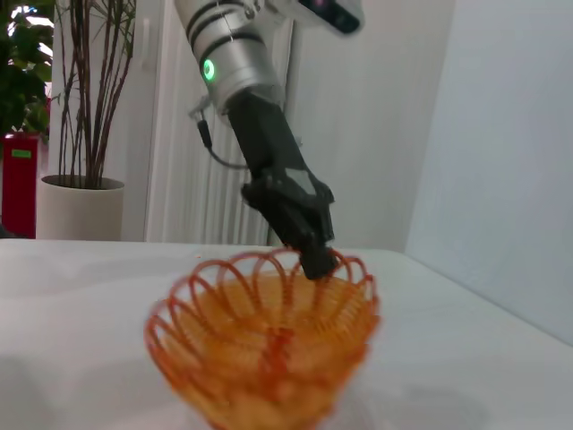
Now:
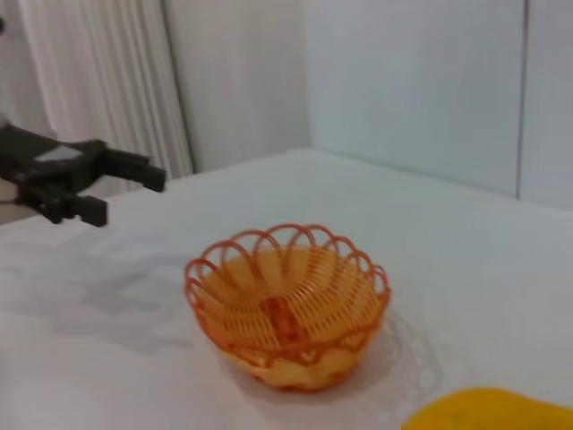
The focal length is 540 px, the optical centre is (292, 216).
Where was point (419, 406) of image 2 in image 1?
out of view
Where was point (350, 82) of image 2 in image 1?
[464, 199]
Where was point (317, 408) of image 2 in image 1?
out of view
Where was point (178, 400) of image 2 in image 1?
out of view
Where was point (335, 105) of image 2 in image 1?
[441, 216]
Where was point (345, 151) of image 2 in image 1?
[438, 265]
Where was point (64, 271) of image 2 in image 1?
[138, 304]
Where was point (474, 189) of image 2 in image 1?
out of view
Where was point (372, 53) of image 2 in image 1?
[497, 177]
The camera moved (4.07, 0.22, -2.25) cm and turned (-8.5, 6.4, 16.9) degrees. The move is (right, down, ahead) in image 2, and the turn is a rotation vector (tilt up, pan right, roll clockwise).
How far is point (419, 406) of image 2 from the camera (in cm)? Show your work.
Match in image 1: out of view, so can't triangulate
Depth: about 32.1 cm
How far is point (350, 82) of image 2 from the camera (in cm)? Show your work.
Match in image 1: (464, 199)
Lens distortion: small
Corrected for the turn = (464, 199) rotated by (8.5, -6.4, -16.9) degrees = (379, 80)
Parallax in x = 379 - 350 = 29 px
Pixels from centre = 379 - 292 = 87 px
Depth = (focal length * move right - pixels from centre * move ahead) / parallax = (540 * 4.07 - 87 * (-2.25)) / 29 = (2197.8 - (-195.75)) / 29 = 2393.55 / 29 = 82.5 cm
